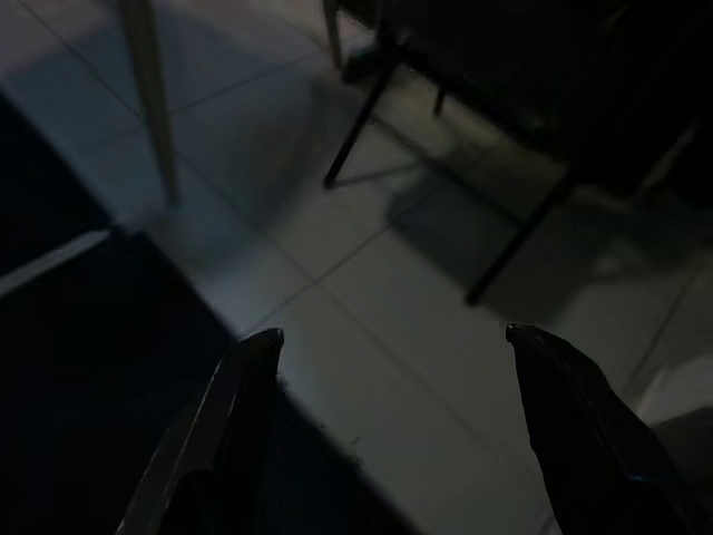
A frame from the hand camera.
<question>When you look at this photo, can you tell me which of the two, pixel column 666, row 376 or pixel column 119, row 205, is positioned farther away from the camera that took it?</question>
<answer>Pixel column 119, row 205.</answer>
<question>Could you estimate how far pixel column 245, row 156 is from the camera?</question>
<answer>101.8 centimeters.</answer>
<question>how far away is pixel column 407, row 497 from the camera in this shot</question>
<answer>69.0 centimeters.</answer>
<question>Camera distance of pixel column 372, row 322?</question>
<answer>84.8 centimeters.</answer>
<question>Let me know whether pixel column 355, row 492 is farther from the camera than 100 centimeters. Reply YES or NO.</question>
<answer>NO.</answer>
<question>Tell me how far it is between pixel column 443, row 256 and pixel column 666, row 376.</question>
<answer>44.7 centimeters.</answer>
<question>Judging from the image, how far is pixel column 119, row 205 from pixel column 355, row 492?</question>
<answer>69.1 centimeters.</answer>
